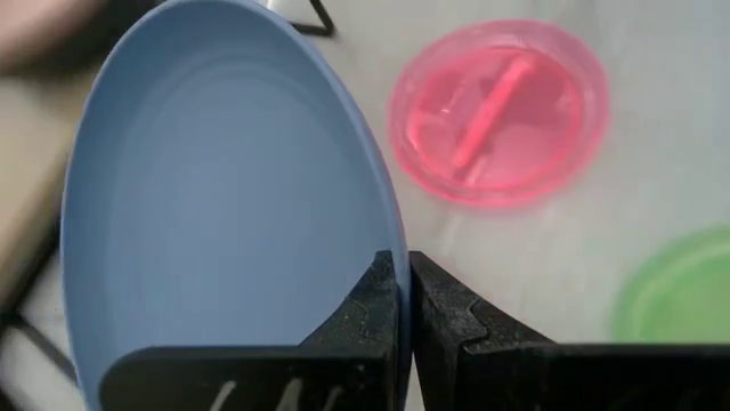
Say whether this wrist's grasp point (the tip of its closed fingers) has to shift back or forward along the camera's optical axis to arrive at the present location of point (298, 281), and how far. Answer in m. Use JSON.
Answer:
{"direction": "forward", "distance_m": 0.044}

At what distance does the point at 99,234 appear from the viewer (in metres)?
0.206

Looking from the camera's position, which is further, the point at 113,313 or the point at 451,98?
the point at 451,98

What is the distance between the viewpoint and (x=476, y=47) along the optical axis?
0.323 m

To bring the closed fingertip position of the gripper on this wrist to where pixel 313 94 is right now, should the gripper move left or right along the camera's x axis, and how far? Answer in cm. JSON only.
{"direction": "left", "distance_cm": 3.0}

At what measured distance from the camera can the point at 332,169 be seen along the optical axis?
137 millimetres

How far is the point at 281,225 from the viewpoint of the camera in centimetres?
15.7

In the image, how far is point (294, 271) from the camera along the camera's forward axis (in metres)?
0.155

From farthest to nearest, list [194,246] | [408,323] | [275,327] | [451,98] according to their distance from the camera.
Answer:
1. [451,98]
2. [194,246]
3. [275,327]
4. [408,323]

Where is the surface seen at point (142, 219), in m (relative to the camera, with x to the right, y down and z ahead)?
(-0.124, 0.006, 0.201)

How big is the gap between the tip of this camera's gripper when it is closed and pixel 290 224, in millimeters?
63

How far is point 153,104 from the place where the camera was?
183 millimetres

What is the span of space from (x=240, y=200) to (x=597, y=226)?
0.232 meters

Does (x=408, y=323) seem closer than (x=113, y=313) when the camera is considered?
Yes

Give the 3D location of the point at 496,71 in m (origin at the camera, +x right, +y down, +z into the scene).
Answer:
(0.109, -0.117, 0.310)

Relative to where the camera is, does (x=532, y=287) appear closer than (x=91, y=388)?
No

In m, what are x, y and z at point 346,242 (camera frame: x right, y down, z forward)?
(-0.008, 0.012, 0.136)

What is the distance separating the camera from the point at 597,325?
0.767 feet

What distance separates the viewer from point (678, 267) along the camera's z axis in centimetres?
23.0

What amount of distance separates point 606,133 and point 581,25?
100mm

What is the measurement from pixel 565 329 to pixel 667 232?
0.092 m

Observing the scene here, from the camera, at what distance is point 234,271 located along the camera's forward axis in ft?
0.570

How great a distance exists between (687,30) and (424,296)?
33.7 cm

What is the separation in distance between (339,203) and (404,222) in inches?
6.41

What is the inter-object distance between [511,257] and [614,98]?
5.67 inches

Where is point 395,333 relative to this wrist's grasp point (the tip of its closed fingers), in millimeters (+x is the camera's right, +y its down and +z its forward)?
(-5, 3, -45)

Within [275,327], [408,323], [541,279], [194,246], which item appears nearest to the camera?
[408,323]
